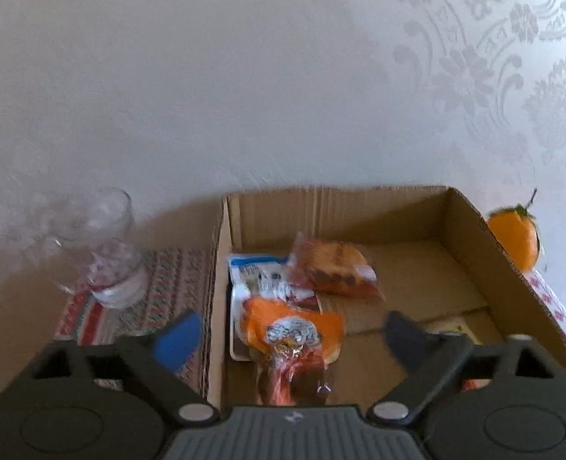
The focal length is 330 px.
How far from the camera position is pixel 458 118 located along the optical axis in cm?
29.7

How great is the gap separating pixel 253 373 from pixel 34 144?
12.13 inches

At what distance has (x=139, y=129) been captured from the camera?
0.273m

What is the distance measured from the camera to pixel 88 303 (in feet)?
0.962

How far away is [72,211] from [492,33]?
46.2 cm

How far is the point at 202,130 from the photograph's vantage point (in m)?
0.283

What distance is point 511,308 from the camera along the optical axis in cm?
23.2

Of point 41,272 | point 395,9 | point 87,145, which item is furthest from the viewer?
point 41,272

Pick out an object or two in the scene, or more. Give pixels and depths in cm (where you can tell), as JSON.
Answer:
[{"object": "open cardboard box", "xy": [497, 249], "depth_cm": 25.4}, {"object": "reddish pastry packet", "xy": [333, 269], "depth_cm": 28.4}, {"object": "blue-white packet", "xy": [257, 276], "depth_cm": 29.2}, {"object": "orange snack packet", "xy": [293, 334], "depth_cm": 22.5}, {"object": "clear plastic bottle", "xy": [106, 249]}]

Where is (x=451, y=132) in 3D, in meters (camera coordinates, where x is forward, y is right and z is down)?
(0.305, 0.178, -0.105)

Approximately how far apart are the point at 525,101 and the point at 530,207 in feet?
0.554

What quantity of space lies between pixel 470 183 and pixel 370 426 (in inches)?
14.63

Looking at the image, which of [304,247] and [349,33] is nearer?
[349,33]

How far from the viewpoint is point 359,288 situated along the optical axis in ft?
0.926

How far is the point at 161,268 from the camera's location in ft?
1.106

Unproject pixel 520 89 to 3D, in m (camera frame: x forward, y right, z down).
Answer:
(0.277, 0.272, -0.163)

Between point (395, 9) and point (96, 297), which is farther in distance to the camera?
point (96, 297)

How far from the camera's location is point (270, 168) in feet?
1.026
